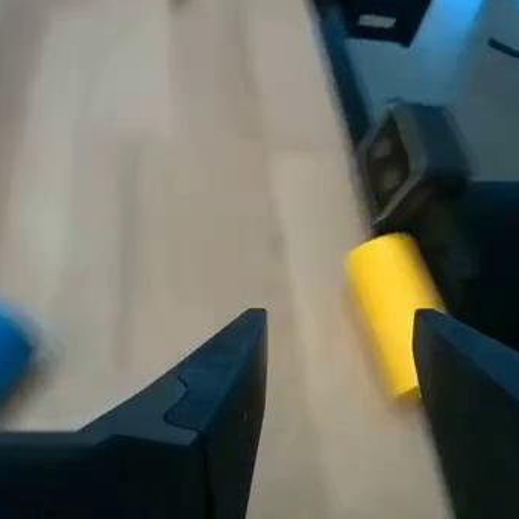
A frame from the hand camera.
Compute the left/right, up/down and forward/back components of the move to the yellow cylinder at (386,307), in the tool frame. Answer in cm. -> right by 2.6, then down by 3.0, then forward by 7.4
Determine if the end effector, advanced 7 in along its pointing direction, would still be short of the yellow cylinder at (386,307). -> no
